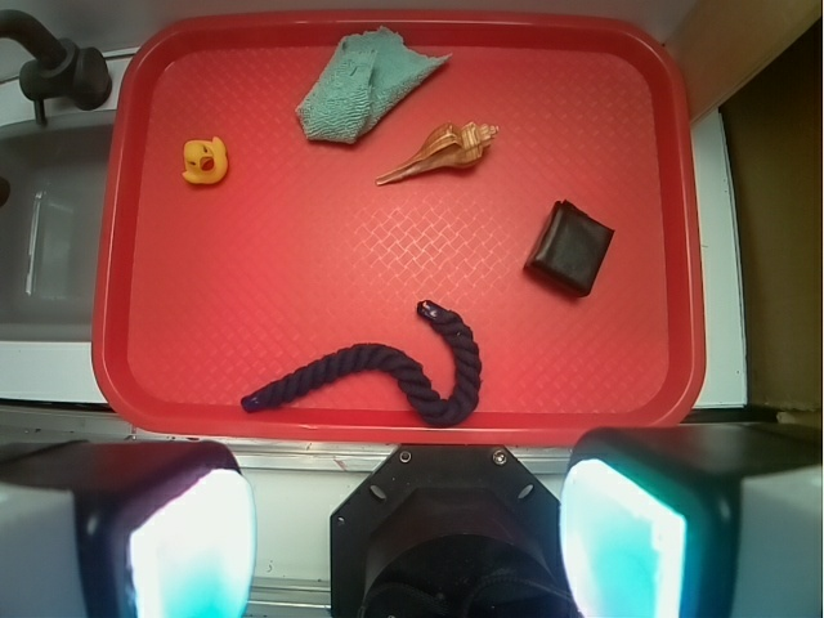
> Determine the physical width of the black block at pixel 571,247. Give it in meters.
0.044
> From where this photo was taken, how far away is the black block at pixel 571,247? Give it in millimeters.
275
